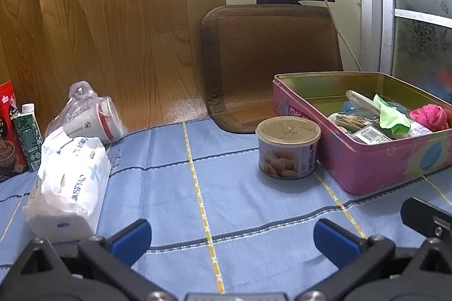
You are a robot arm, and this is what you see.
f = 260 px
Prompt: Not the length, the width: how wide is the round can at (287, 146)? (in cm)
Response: 7 cm.

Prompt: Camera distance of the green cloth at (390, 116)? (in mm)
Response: 324 mm.

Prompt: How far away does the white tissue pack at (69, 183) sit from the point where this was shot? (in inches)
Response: 10 in.

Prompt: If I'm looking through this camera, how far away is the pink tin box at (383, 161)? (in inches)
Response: 10 in.

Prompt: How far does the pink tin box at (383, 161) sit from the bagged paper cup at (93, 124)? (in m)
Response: 0.46 m.

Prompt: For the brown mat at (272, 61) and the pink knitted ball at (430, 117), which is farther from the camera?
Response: The brown mat.

